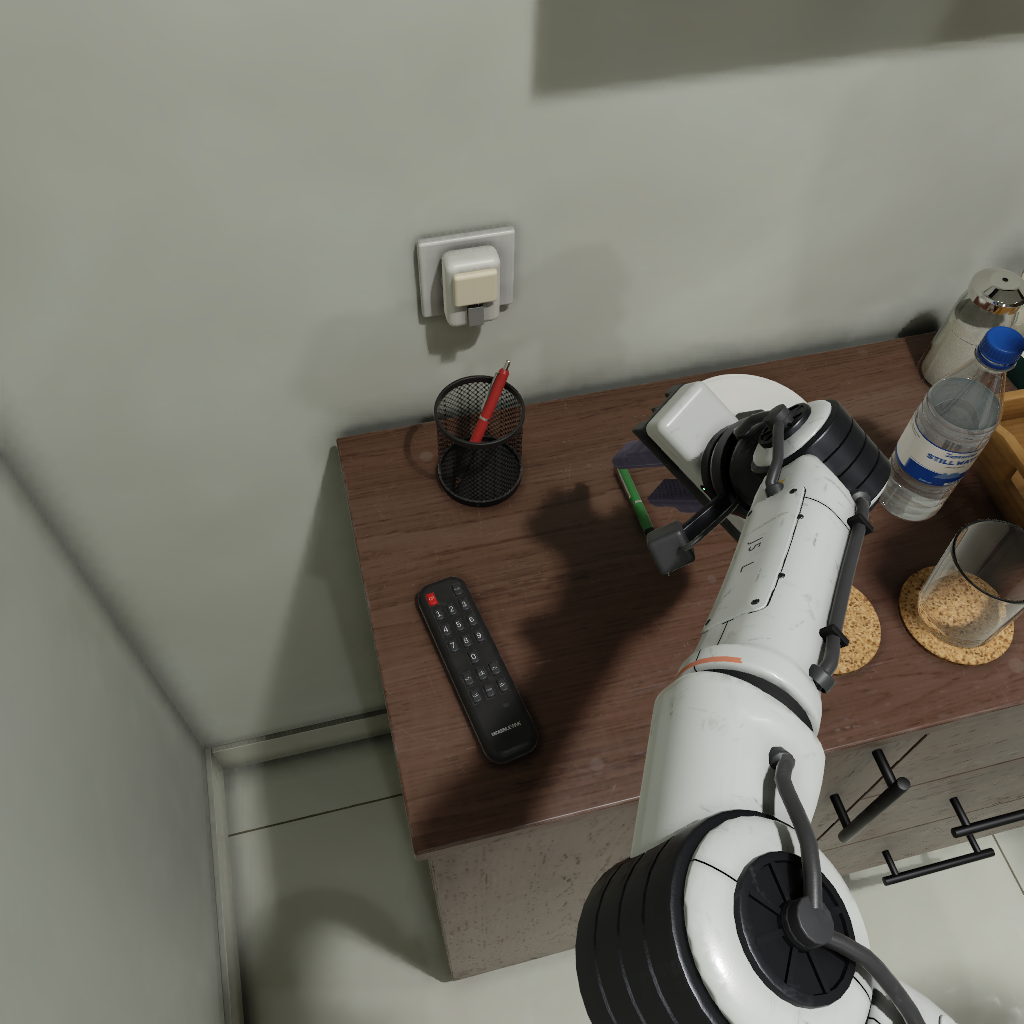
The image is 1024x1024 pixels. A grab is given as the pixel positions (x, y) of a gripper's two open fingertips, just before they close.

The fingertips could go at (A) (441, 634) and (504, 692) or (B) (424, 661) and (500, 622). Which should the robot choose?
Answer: B

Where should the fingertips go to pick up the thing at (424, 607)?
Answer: [[438, 683], [510, 654]]

